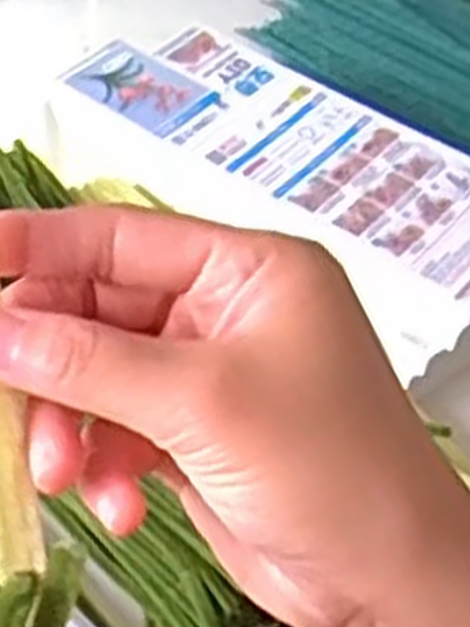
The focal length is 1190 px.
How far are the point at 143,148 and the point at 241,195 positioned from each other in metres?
0.071

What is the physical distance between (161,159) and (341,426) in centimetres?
47.8

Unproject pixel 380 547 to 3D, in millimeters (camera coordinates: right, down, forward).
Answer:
(29, 46, 237)

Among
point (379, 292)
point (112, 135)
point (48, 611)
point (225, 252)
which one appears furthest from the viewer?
point (112, 135)

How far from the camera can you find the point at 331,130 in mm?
715

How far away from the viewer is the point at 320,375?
242mm

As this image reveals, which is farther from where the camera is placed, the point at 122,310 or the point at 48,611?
the point at 122,310

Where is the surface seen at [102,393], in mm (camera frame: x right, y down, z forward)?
(-27, 16, 238)

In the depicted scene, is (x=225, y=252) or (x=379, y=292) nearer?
(x=225, y=252)

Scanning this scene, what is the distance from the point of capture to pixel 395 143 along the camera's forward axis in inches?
27.96

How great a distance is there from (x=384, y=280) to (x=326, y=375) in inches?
15.74

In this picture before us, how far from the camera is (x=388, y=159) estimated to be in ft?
2.294

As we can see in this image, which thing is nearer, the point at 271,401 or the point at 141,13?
the point at 271,401

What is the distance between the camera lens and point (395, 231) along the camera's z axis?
25.75 inches

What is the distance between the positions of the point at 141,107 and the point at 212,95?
45mm

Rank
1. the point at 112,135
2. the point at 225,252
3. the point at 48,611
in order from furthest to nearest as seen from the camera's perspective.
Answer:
the point at 112,135 → the point at 225,252 → the point at 48,611

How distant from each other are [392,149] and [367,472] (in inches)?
19.25

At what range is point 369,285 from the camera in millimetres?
638

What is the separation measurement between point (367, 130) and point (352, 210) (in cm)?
7.6

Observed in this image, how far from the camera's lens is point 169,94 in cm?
72.4

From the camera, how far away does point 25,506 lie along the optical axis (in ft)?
0.827

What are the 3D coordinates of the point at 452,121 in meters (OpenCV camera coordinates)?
(0.143, -0.126, 0.805)

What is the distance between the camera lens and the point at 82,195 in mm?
695
